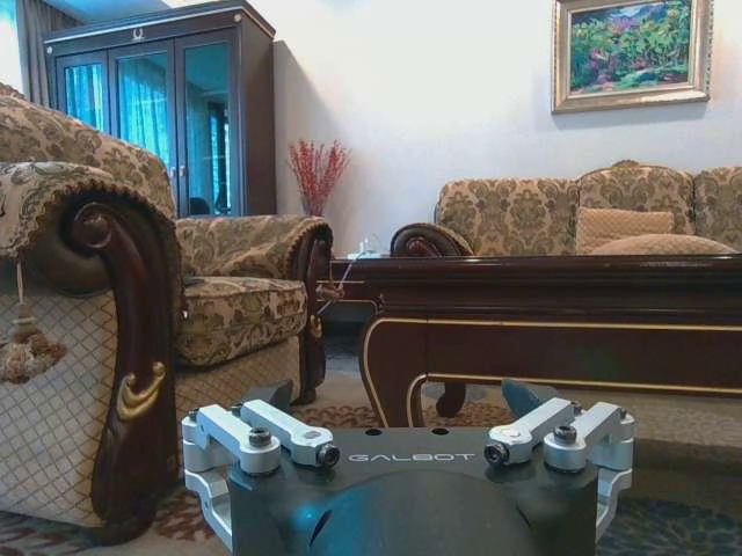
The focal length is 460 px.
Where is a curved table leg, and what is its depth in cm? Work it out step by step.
Pixel: (392, 342)
Edges: (362, 371), (424, 371)
Apparent size = 424 - 362 = 62 px
Physical size ~ 10.9 cm
Distance = focal length * physical size / apparent size = 460 * 10.9 / 62 = 80.9 cm
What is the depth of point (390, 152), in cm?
288.1
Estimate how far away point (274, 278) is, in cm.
144.5
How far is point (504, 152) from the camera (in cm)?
269.4
